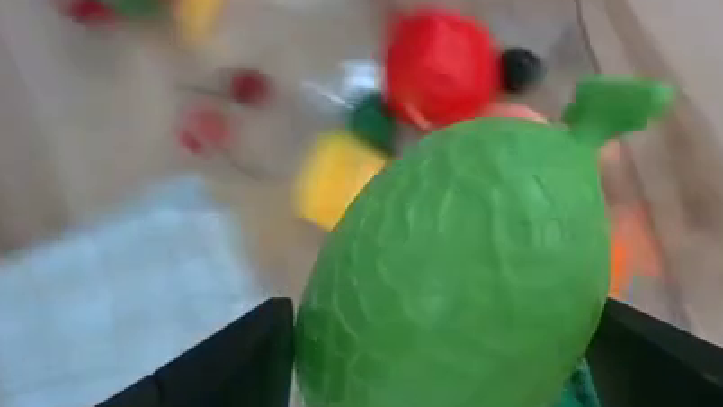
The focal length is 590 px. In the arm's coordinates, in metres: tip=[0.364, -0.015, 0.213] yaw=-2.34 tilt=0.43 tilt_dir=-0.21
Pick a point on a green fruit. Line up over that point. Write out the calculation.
Green fruit: at (454, 319)
Going straight down, the gripper lands at: (456, 323)
Error right in the image ≈ 0.003 m
Error up in the image ≈ 0.006 m
Image right, in the arm's axes = (cos(yaw), sin(yaw)) = (cos(-2.34), sin(-2.34)) = (-0.696, -0.718)
Image up, in the arm's axes = (-sin(yaw), cos(yaw)) = (0.718, -0.696)
Move = error right * image right + error up * image up = 0.003 * (-0.696, -0.718) + 0.006 * (0.718, -0.696) = (0.002, -0.006) m
New position = tip + move = (0.364, -0.015) + (0.002, -0.006) = (0.366, -0.021) m
Distance to move = sqrt(0.002^2 + (-0.006)^2) = 0.006 m
Lined up before the move (within 0.02 m)? 0.006 < 0.02, so yes
